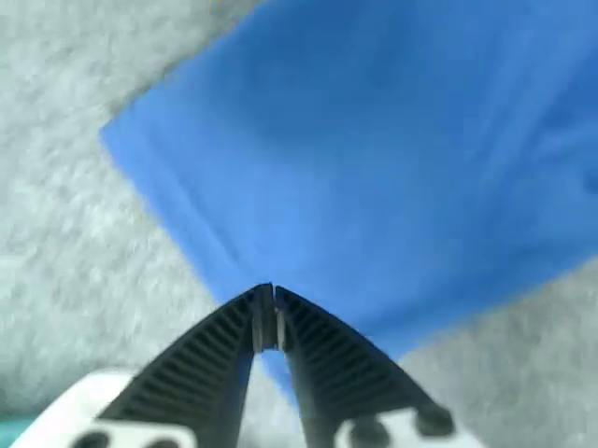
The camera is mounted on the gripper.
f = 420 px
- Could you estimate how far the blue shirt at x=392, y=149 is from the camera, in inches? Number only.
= 6.8
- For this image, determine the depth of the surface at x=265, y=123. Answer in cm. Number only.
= 17.3
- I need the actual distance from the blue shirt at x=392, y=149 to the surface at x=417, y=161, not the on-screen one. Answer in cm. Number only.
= 1.1
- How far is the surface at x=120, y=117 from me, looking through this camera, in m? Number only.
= 0.175
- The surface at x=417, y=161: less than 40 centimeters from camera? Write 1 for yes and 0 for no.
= 1
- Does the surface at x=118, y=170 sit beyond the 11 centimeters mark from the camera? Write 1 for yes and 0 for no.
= 1
